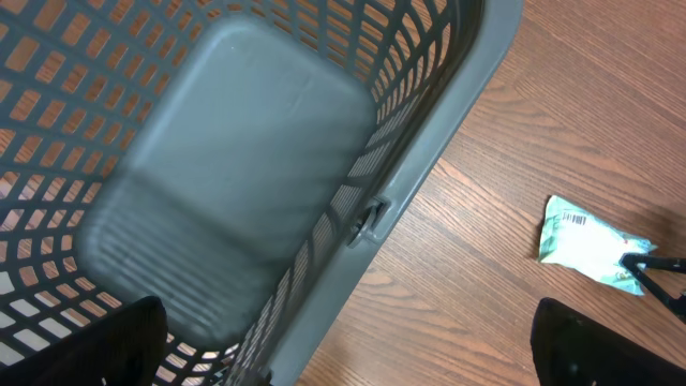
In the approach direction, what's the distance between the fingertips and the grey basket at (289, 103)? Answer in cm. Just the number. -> 35.2
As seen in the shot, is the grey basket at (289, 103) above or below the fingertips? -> Above
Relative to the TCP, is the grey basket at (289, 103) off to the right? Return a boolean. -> False
